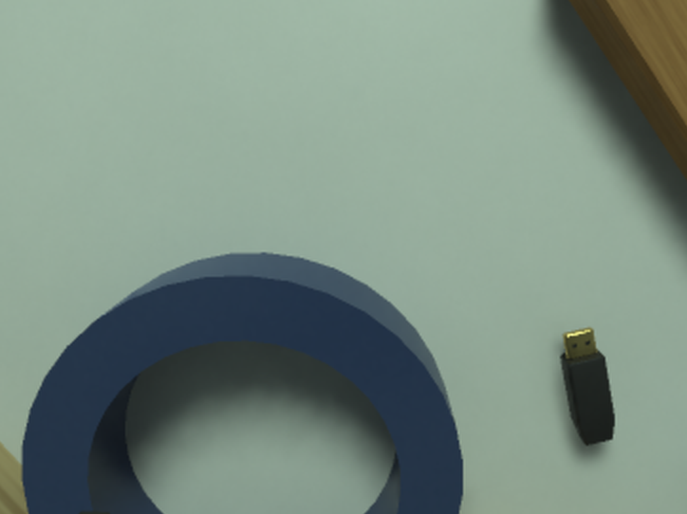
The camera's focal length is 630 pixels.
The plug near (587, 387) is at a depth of 16.3cm.
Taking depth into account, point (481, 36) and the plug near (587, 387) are 9.5cm apart.
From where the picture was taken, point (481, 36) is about 15.3cm away.
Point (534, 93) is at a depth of 15.5cm.
